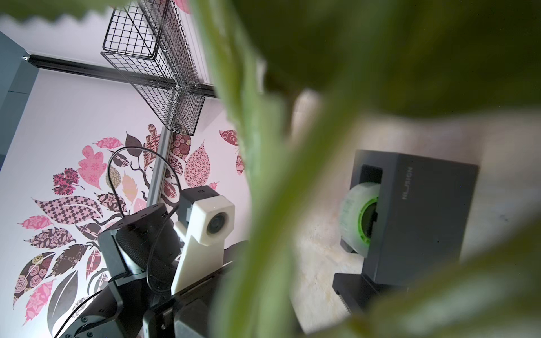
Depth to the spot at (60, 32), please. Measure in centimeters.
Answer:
55.8 cm.
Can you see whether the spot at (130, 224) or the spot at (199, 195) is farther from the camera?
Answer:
The spot at (130, 224).
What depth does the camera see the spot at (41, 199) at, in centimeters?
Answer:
60.5 cm.
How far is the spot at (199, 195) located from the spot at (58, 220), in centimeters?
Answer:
75.2 cm.
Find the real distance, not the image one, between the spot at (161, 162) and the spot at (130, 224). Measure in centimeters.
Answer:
49.2 cm.
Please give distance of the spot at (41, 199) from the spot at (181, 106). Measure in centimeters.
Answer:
51.7 cm.
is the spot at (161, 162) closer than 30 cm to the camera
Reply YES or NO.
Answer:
NO.
